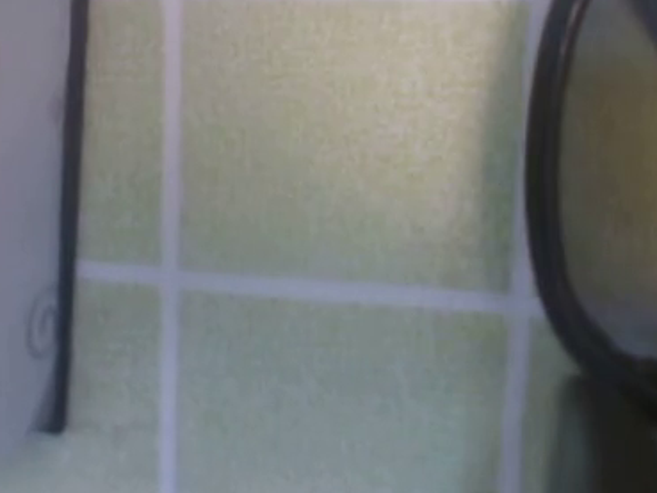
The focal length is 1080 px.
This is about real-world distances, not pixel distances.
Question: Distance between pixel (312, 289) and pixel (307, 96) please
Answer: ~2.6 cm

Question: How long would a straight line from pixel (442, 137) to pixel (75, 187) be?
Answer: I get 5.4 cm.

Question: What is the direct line distance between pixel (640, 285) and pixel (616, 168)?
Answer: It comes to 1.5 cm.

Question: Looking at this photo, what's the depth of pixel (75, 187)?
Answer: Pixel (75, 187) sits about 15.6 cm away.

Question: In this image, is pixel (616, 168) over 6 cm away from the camera? Write 1 for yes and 0 for no.
Answer: 1

Question: Compute the depth of pixel (307, 96) in camera coordinates.
Answer: It's about 14.7 cm away.

Question: Can you tell how far pixel (640, 285) is from the camera?
Answer: It's 13.2 cm away.

Question: Need depth of pixel (568, 308) from the camera.
Answer: Roughly 12.7 cm from the viewpoint.

